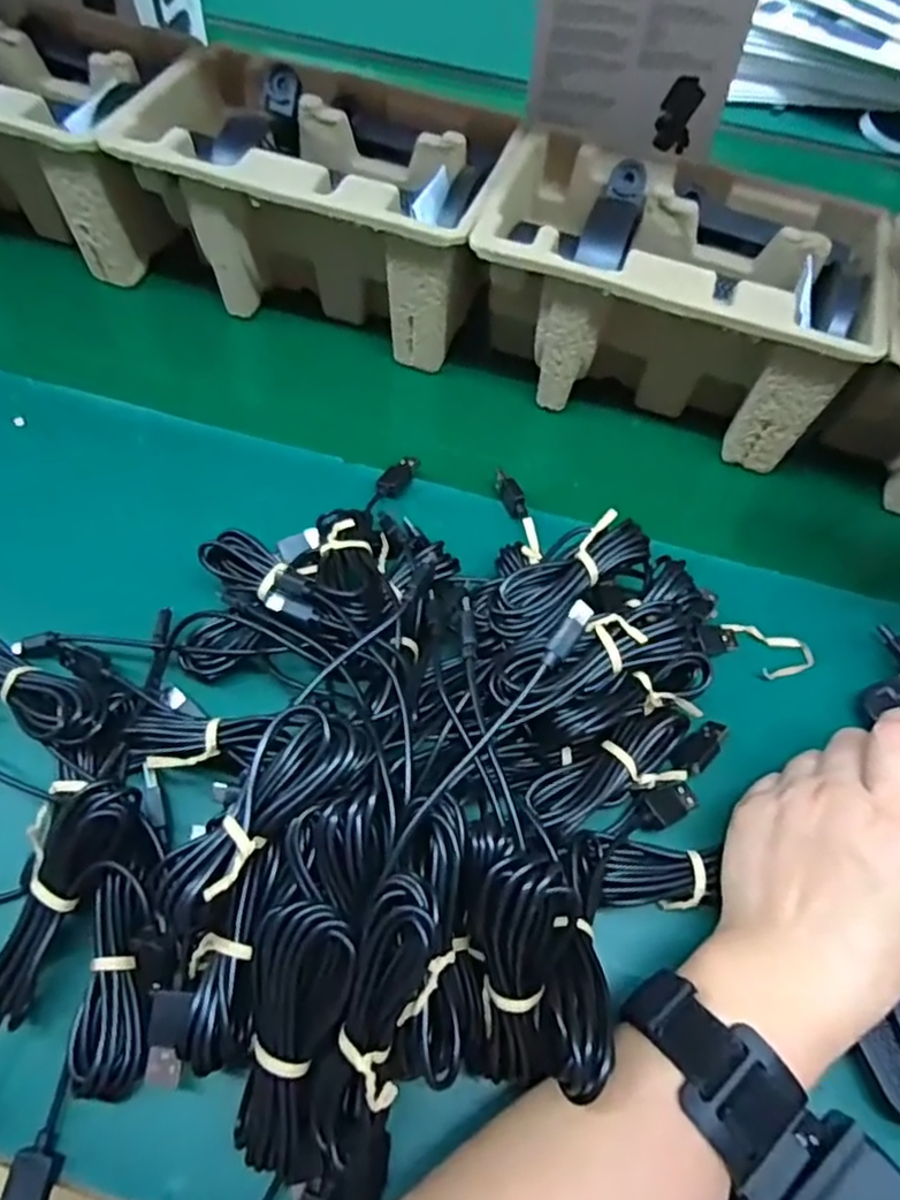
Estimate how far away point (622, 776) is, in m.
0.31
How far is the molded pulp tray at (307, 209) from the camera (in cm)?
47.4
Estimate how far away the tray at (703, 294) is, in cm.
44.8
